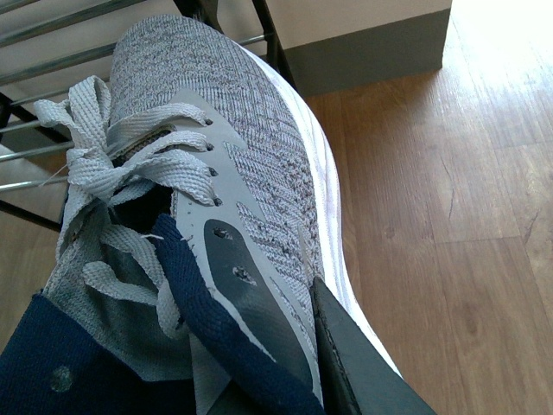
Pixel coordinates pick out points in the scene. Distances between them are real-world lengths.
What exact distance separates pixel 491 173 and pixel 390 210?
16.9 cm

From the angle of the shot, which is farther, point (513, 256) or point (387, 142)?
point (387, 142)

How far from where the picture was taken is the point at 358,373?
0.207 ft

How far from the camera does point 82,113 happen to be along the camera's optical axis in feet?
0.38

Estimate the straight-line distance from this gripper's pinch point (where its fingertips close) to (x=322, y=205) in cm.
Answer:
3.5

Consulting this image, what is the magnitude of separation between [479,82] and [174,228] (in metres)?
0.72

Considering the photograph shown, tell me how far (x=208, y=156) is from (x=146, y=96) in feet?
0.17

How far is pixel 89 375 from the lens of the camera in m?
0.09

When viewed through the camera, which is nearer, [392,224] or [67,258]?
[67,258]

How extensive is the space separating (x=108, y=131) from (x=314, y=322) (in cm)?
8.9

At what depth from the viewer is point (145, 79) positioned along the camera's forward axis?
13.6 centimetres

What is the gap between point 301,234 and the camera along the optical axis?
9.6cm

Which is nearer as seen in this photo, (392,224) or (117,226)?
(117,226)

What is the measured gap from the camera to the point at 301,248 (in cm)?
9.1

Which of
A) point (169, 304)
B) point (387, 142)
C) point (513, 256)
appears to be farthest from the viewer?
point (387, 142)

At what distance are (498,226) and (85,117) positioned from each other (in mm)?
578

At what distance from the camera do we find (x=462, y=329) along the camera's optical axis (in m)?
0.49

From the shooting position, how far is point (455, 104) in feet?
2.03

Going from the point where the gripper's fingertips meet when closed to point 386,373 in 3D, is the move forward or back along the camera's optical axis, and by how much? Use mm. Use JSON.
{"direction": "back", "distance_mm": 37}

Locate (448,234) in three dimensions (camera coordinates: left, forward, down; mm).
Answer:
(-270, 540, 36)

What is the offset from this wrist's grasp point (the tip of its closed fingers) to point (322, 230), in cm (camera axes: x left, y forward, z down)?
(-0.8, 1.5, -1.6)

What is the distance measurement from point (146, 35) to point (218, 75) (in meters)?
0.06

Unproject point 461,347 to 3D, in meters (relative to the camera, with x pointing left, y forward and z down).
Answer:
(-0.261, 0.482, 0.193)

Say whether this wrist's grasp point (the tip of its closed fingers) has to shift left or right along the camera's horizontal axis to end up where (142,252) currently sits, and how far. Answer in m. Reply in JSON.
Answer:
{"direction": "left", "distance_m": 0.044}

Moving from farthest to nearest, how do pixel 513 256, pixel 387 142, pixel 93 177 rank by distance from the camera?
1. pixel 387 142
2. pixel 513 256
3. pixel 93 177

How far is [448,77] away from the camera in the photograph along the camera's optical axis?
25.46 inches

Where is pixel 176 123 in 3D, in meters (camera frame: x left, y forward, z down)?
(0.031, 0.108, -0.028)
